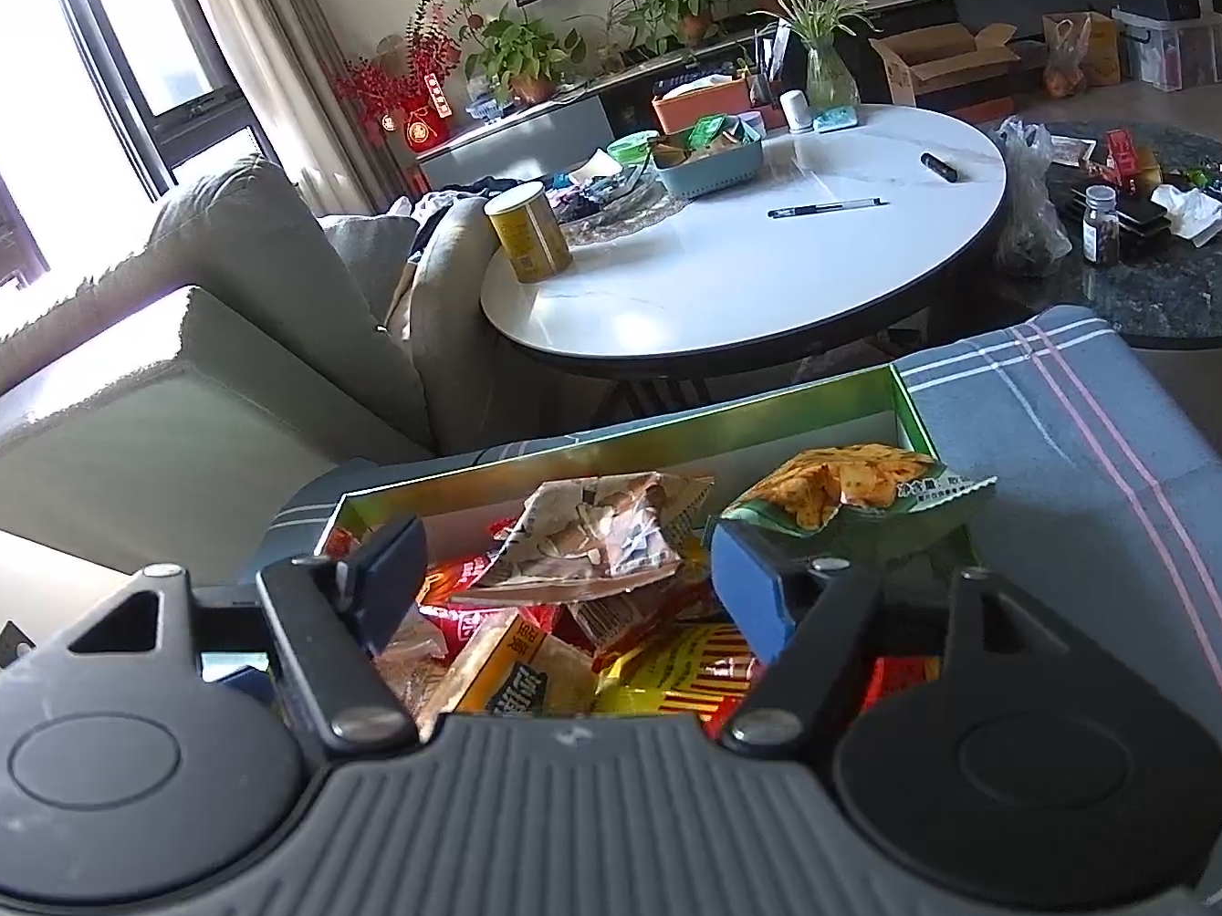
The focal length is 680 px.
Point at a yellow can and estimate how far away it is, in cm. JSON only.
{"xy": [530, 234], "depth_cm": 86.1}
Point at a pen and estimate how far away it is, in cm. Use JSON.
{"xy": [827, 207], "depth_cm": 74.0}
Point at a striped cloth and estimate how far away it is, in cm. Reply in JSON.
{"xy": [1110, 453], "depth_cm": 23.3}
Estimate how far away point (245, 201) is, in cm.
49.5
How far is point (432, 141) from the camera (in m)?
2.199
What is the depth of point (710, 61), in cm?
198.4
